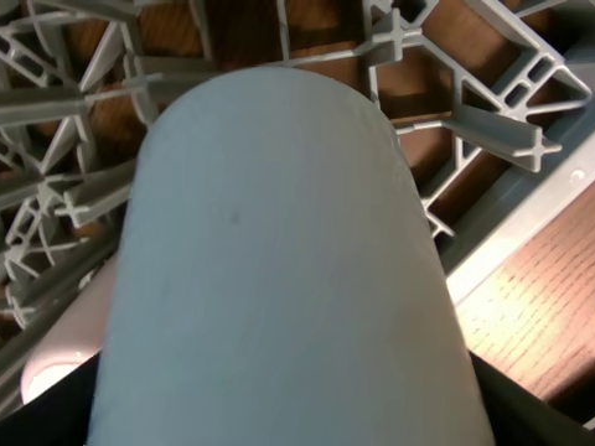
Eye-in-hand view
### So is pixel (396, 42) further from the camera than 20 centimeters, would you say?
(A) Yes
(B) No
B

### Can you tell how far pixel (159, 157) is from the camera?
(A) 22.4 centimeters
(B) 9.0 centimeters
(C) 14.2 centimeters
B

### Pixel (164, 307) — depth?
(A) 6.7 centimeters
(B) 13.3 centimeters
A

